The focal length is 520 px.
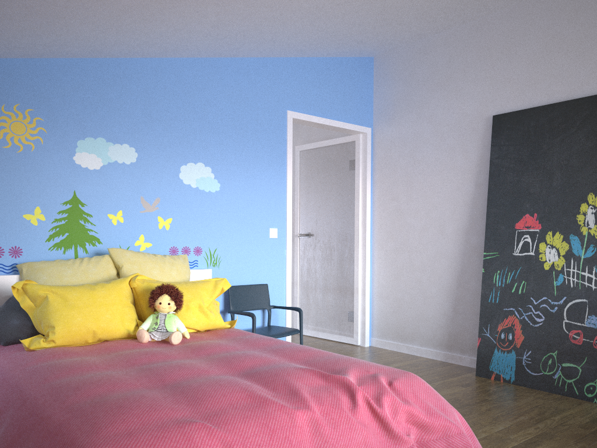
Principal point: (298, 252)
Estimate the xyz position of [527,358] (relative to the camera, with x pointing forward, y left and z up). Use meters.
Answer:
(3.65, -1.62, -0.75)

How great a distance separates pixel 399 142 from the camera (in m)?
4.80

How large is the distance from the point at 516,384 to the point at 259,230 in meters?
2.25

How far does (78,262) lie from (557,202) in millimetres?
3178

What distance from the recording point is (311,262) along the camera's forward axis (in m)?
5.55

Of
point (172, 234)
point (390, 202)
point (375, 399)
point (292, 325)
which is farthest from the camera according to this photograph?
point (292, 325)

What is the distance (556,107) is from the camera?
365 cm

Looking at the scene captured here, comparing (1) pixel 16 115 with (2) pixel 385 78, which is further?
(2) pixel 385 78

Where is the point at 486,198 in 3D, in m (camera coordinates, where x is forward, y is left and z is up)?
(4.12, -1.50, 0.43)

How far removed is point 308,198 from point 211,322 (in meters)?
2.74

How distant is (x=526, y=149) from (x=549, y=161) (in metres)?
0.21

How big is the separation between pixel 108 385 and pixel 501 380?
2.90 meters

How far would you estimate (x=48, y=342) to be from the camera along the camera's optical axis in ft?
8.55

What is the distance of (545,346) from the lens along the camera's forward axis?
11.7 ft

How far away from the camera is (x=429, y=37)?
4.53m

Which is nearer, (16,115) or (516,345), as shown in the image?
(16,115)

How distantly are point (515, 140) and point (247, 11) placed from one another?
219cm

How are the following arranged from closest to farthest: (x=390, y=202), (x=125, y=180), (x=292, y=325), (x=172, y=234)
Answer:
(x=125, y=180)
(x=172, y=234)
(x=390, y=202)
(x=292, y=325)

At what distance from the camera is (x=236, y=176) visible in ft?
13.4

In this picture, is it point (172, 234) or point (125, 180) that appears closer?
point (125, 180)

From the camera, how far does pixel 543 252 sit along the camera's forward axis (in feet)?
11.9

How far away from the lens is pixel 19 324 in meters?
2.74

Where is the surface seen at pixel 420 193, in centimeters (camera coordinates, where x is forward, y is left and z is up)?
(461, -109, 52)
